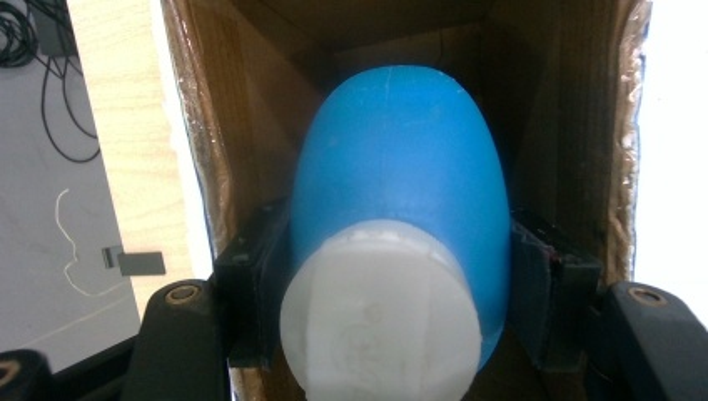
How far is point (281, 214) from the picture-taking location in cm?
8.9

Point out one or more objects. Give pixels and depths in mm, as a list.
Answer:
- blue bottle (401, 182): 74 mm
- white cap (379, 314): 59 mm

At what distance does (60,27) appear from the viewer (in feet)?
3.12

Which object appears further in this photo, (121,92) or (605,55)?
(121,92)

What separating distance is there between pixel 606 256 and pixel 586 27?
5.2cm

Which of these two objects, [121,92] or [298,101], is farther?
[121,92]

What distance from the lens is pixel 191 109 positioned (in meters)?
0.09

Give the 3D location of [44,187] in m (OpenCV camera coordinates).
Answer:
(-0.995, -0.042, 1.153)

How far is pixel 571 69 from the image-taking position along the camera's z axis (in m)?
0.09

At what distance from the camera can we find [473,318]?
0.200ft

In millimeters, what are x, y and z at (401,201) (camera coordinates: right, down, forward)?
(9, 0, 73)

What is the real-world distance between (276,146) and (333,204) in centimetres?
5.6

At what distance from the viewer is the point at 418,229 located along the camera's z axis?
0.07 m

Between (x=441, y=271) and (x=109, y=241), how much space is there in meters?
1.36

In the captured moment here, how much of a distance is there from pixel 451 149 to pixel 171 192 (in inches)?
11.24

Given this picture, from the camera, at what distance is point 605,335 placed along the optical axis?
6.3 cm

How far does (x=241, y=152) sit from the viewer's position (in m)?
0.10

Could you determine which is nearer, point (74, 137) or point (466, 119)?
point (466, 119)
